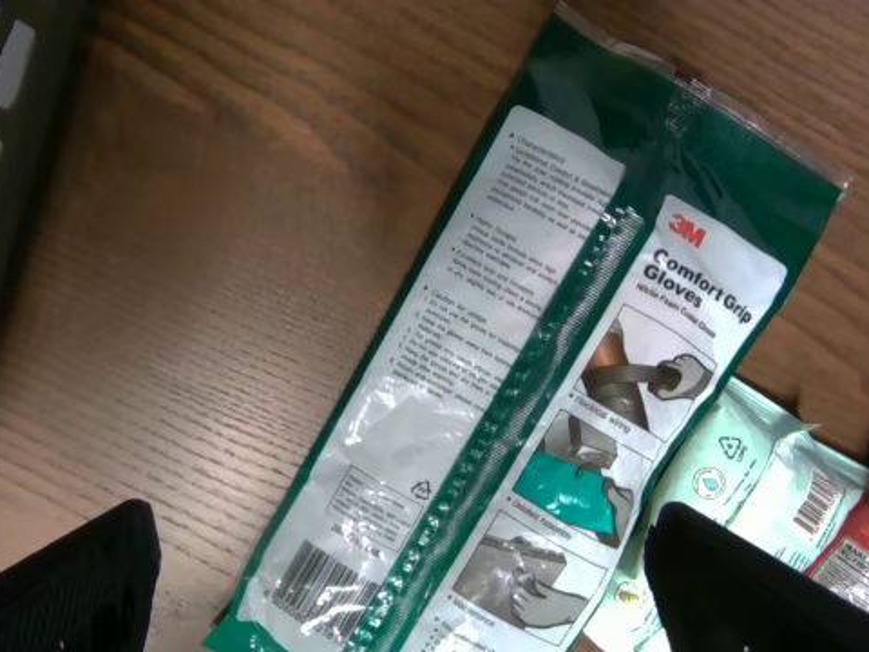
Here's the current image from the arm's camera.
* **fingertip plane to the mint-green packet located at 739,473:** 11 cm
* **lateral correction for the mint-green packet located at 739,473:** Right
